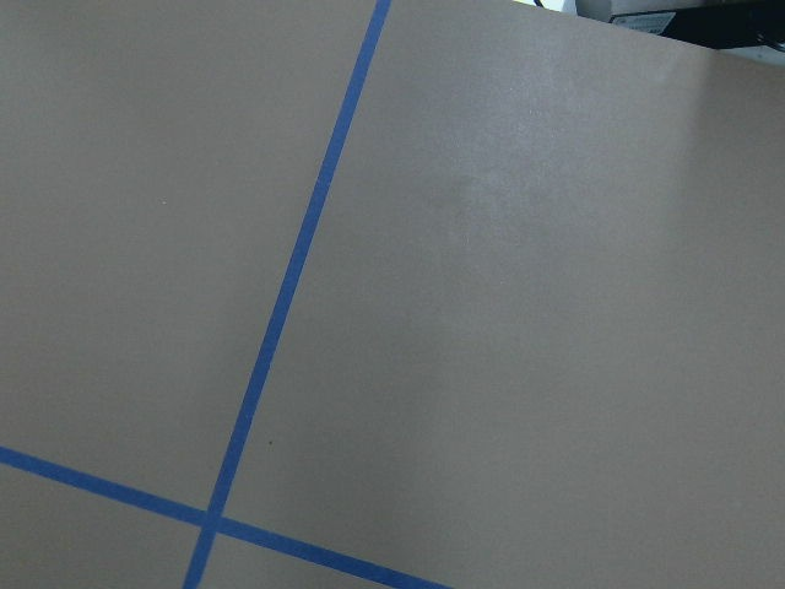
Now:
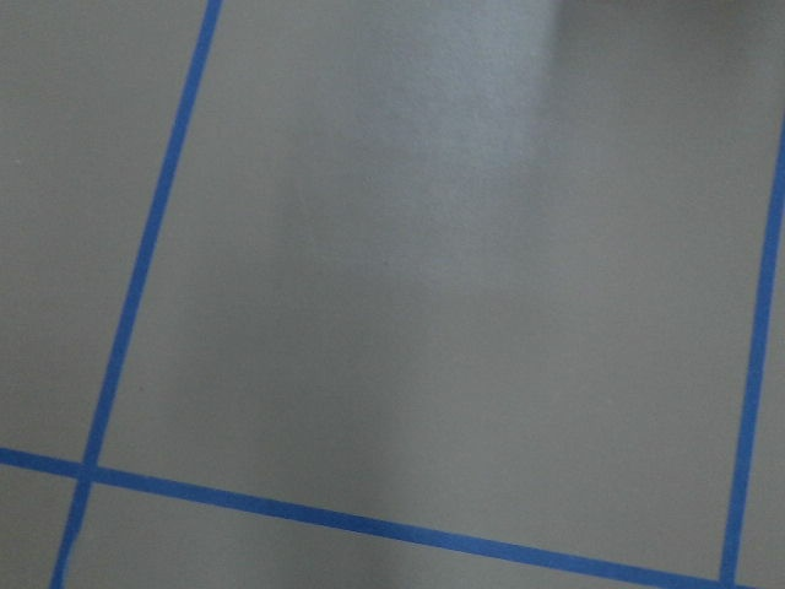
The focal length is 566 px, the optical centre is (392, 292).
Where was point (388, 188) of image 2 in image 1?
[523, 263]
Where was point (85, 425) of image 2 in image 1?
[212, 474]
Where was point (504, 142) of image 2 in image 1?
[641, 227]
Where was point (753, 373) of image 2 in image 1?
out of view
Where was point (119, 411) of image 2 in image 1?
[247, 464]
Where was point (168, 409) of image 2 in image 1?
[295, 465]
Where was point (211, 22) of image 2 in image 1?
[359, 88]
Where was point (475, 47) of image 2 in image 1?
[616, 130]
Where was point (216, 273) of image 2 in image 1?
[350, 334]
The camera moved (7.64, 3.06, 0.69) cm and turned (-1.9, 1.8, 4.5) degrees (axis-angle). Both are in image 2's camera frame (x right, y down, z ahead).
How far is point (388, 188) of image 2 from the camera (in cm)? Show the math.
In image 1: (523, 263)
Lens distortion: small
With the camera's turn undone = (523, 263) rotated by (1.9, -1.8, -4.5) degrees = (501, 235)
Parallax in x = 501 - 388 = 113 px
Pixels from centre = 501 - 392 = 109 px
Depth = (focal length * move right - pixels from centre * move ahead) / parallax = (566 * 7.64 - 109 * 0.69) / 113 = (4324.24 - 75.21) / 113 = 4249.03 / 113 = 37.6 cm
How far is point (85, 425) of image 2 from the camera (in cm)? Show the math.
In image 1: (212, 474)
Lens distortion: small
With the camera's turn undone = (212, 474) rotated by (1.9, -1.8, -4.5) degrees = (208, 469)
Parallax in x = 208 - 85 = 123 px
Pixels from centre = 208 - 392 = -184 px
Depth = (focal length * move right - pixels from centre * move ahead) / parallax = (566 * 7.64 - (-184) * 0.69) / 123 = (4324.24 - (-126.96)) / 123 = 4451.2 / 123 = 36.2 cm
